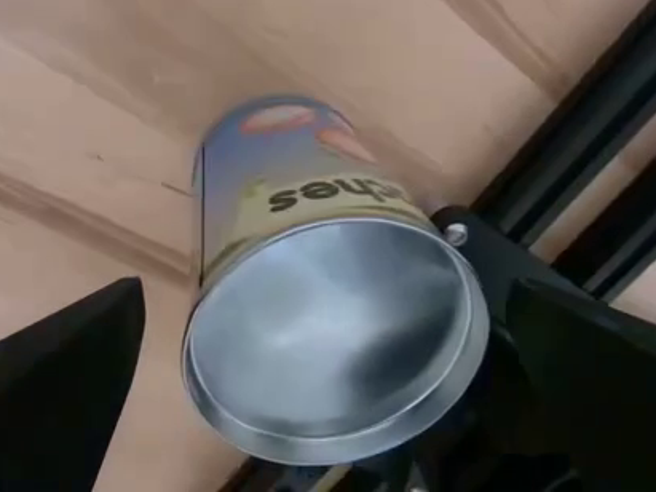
In this frame rotated by 180 degrees, is the black metal frame rail at (650, 77) to the right or left of the pale printed label at (286, 179)? Answer: Left.
Does the black metal frame rail at (650, 77) miss out on being the more distant of it and the pale printed label at (286, 179) from the lens? Answer: No.
Rotate the picture so its left edge becomes the top. Is the black metal frame rail at (650, 77) now below or above the pale printed label at (286, 179)? Answer: Below.
